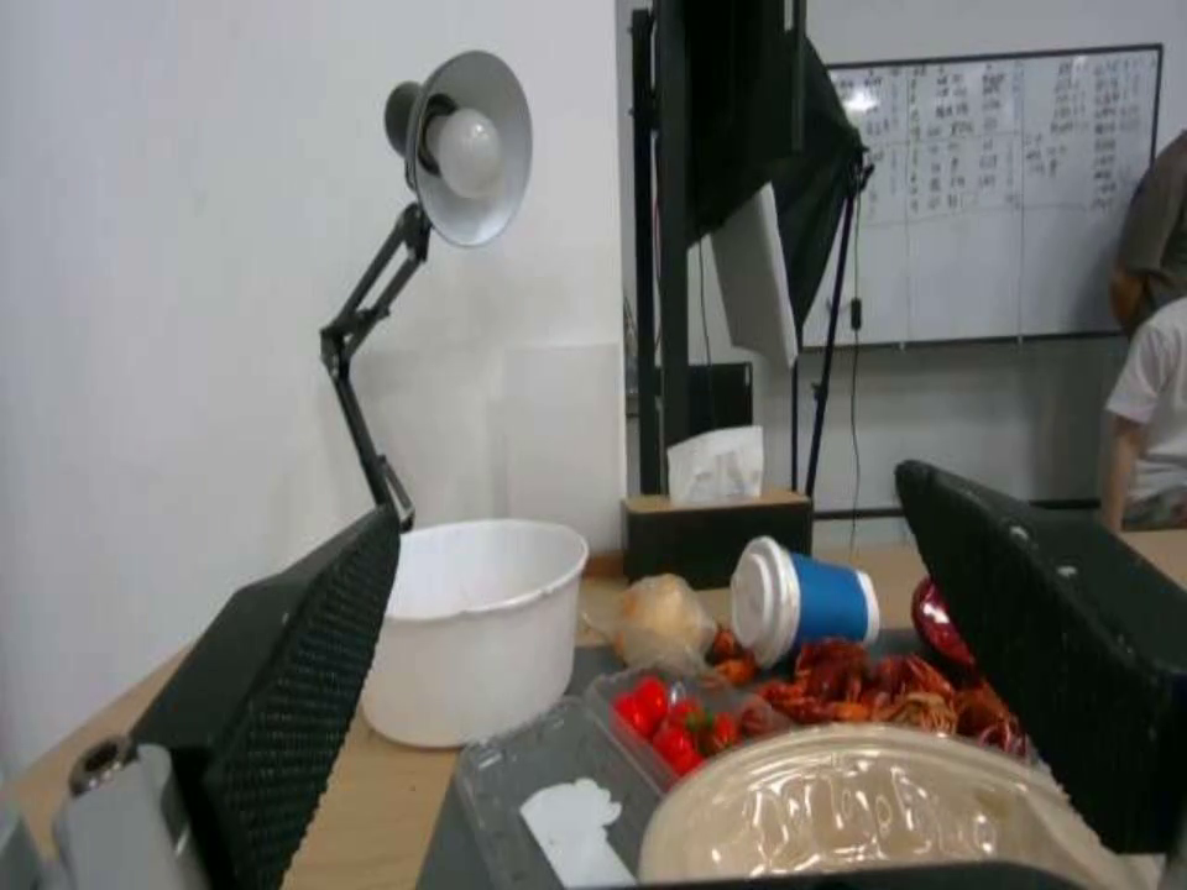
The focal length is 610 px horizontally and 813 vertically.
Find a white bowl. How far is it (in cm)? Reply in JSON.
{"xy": [480, 626], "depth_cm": 44.7}
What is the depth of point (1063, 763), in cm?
8.2
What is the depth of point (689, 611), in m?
0.550
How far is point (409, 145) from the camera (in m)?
0.516
